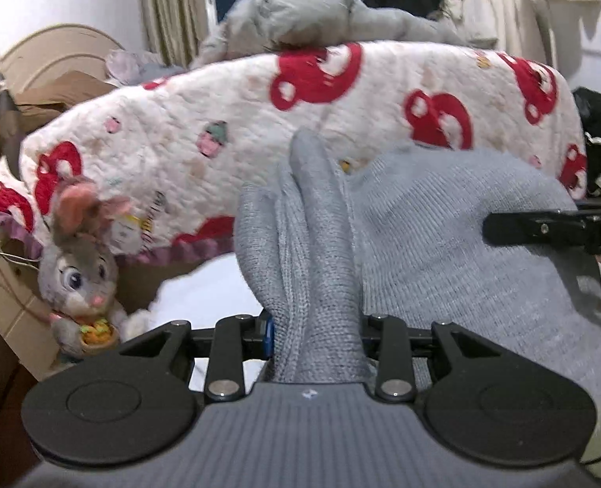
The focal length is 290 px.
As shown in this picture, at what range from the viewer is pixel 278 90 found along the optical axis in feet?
1.805

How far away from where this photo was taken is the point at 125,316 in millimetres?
600

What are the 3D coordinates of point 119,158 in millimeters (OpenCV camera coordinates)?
(-425, -195, 577)

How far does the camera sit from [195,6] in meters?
1.826

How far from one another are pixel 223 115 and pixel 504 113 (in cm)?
68.3

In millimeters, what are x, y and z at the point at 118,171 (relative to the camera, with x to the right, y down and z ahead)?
(-425, -166, 578)

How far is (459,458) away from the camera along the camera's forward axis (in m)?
0.038

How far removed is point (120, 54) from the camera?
4.321ft

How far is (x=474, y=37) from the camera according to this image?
110.9 cm

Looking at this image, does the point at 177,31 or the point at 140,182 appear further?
the point at 177,31

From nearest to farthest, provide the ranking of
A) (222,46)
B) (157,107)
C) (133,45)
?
(157,107)
(222,46)
(133,45)

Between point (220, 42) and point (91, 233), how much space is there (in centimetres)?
61.0

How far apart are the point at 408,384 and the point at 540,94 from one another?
0.914 meters

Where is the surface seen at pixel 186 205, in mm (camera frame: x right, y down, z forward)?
(-253, -84, 619)

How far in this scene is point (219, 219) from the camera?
63.5 cm

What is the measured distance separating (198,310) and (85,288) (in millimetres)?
327

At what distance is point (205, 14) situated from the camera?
6.092ft

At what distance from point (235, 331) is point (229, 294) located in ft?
1.050

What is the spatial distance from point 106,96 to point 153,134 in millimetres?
204

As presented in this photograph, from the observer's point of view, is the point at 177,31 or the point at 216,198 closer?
the point at 216,198

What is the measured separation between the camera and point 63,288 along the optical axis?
1.513 feet

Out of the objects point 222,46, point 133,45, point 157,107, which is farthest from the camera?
point 133,45

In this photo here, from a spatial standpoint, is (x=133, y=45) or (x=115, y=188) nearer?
(x=115, y=188)
